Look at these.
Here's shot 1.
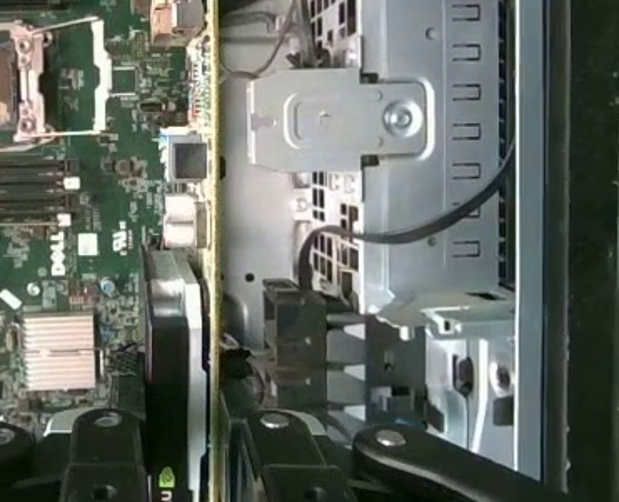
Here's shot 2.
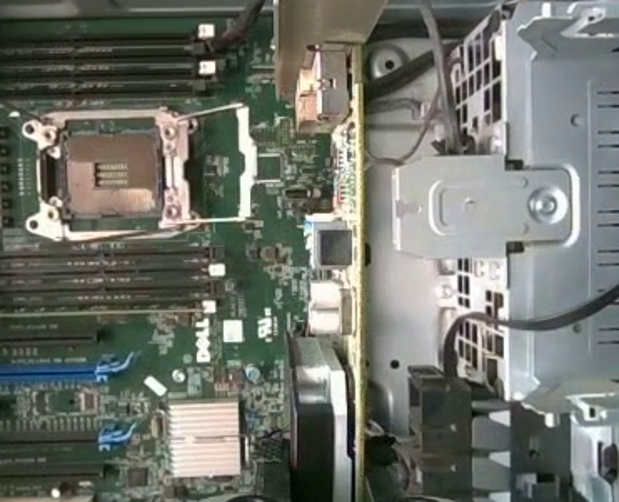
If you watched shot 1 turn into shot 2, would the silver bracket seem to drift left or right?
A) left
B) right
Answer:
B
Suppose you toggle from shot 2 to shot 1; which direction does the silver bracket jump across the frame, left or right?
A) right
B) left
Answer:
B
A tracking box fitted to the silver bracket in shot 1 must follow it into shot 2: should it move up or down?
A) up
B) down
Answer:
B
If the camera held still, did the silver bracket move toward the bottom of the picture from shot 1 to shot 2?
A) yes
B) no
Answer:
A
